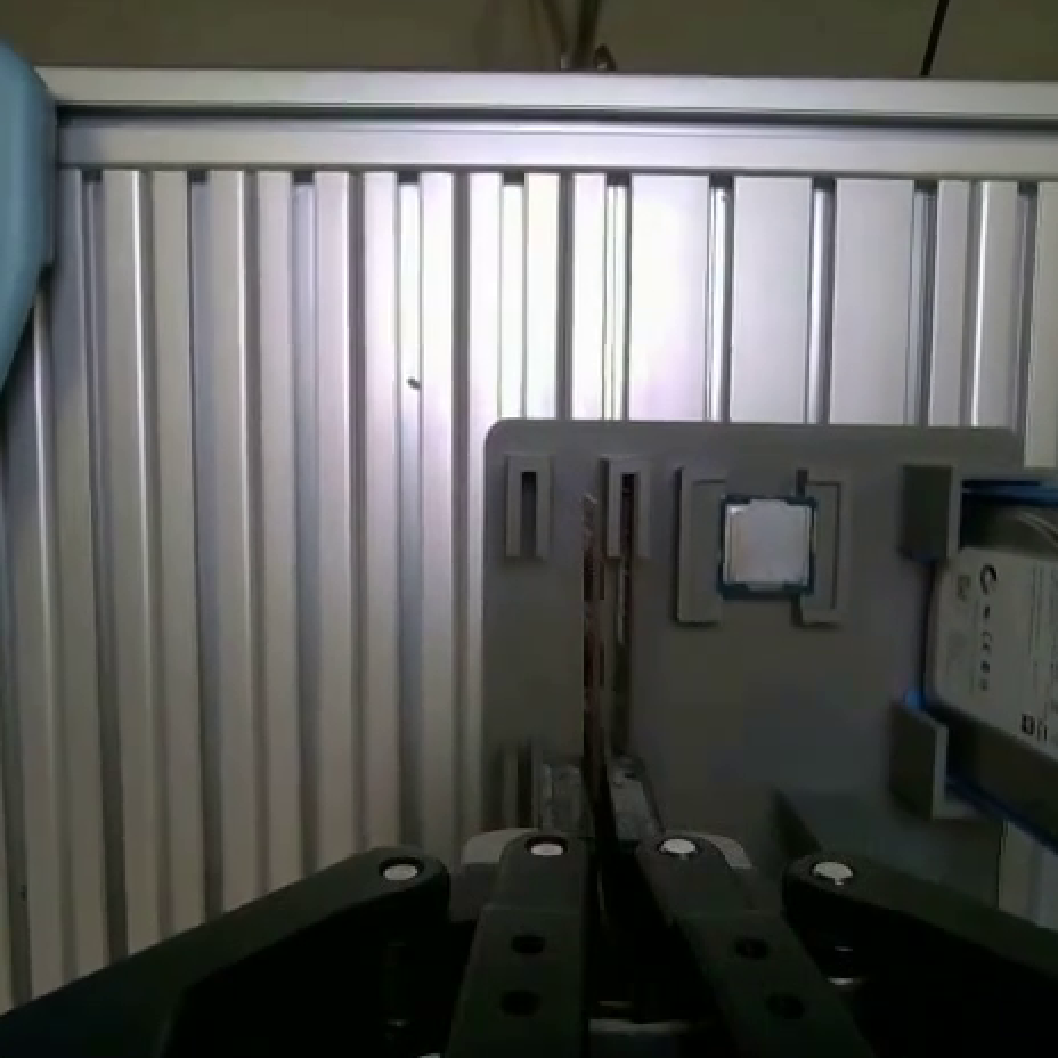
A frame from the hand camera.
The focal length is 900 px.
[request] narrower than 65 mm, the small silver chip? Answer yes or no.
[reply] yes
